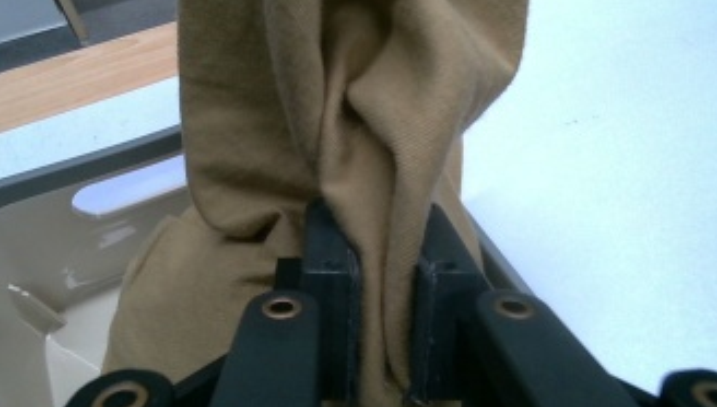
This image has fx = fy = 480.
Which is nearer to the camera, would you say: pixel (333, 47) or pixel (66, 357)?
pixel (333, 47)
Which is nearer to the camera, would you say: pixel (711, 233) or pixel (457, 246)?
pixel (457, 246)
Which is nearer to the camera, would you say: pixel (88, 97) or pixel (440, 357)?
pixel (440, 357)
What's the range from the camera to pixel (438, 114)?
8.0 cm
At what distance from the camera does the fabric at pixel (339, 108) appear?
9.0 cm
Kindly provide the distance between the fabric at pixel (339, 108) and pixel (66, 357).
21.3 cm
